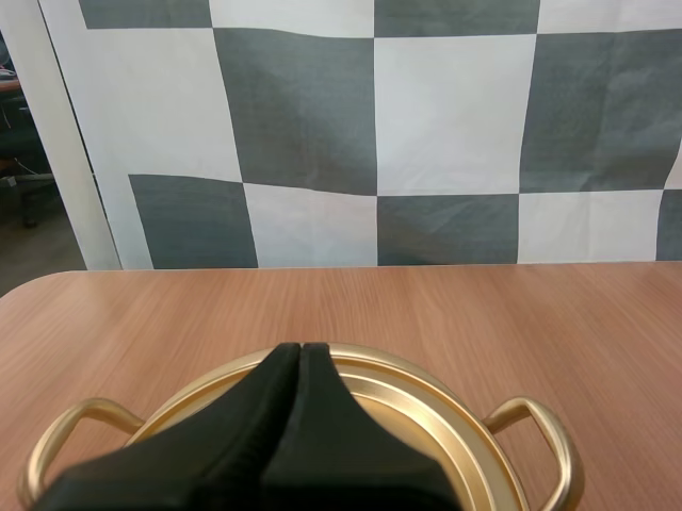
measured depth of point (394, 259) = 0.472 metres
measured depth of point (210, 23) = 0.414 metres
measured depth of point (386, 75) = 0.419 metres
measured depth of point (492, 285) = 0.430 metres
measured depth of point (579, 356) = 0.342 metres
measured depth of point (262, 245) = 0.503 metres
